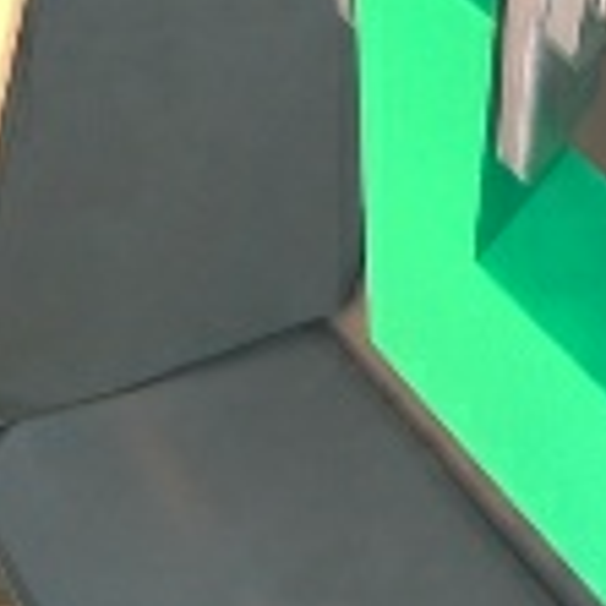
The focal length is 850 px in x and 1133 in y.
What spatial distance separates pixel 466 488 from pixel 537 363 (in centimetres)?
34.1

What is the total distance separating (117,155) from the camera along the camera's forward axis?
1.521ft

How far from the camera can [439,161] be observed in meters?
0.146

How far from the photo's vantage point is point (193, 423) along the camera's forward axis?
0.527 meters

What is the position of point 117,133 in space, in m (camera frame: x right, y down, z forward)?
(-0.096, -0.067, 0.457)

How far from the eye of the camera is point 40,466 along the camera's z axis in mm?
535

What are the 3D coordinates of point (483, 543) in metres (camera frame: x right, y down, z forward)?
(0.099, 0.099, 0.466)

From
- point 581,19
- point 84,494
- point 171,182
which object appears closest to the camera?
point 581,19

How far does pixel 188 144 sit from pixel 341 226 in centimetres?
9.4

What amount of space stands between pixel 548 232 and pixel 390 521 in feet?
1.114

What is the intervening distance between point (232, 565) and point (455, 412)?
325 millimetres

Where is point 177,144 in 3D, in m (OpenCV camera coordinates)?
(-0.067, -0.065, 0.475)

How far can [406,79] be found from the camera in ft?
0.467

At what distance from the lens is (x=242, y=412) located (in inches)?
20.65

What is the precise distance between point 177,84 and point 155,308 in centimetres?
11.1

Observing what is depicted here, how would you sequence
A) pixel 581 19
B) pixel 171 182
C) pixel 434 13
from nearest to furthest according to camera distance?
pixel 581 19, pixel 434 13, pixel 171 182

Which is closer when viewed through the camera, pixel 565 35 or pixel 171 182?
pixel 565 35

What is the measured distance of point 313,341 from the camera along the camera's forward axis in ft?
1.753

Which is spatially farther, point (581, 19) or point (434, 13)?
point (434, 13)

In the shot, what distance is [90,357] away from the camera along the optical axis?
527 mm

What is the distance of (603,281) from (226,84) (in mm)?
339

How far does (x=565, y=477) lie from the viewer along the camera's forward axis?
6.39 inches
